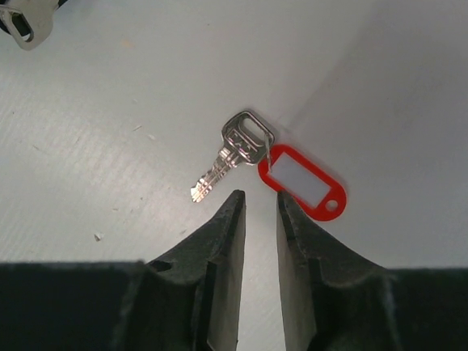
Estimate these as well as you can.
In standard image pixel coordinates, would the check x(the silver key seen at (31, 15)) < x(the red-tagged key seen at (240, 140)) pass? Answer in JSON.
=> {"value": "yes"}
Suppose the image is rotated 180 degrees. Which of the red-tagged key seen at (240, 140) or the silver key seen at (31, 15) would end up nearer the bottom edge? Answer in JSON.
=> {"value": "the silver key"}
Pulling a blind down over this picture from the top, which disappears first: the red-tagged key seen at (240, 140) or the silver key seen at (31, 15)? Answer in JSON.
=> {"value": "the silver key"}
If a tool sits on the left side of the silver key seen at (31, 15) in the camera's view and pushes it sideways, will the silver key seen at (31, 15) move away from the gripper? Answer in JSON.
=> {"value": "no"}
